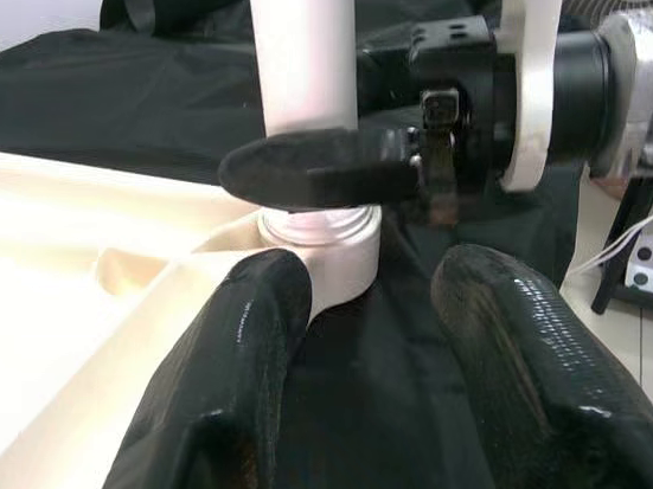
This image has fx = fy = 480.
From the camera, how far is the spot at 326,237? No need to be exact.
7 inches
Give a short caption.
A robot gripper faces a white cylinder standing in a cream holder, with another robotic gripper reaching in from the right.
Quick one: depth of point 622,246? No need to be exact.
35 inches
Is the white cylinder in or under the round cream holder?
In
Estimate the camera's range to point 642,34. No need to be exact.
6 inches
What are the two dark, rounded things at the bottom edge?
gripper fingers
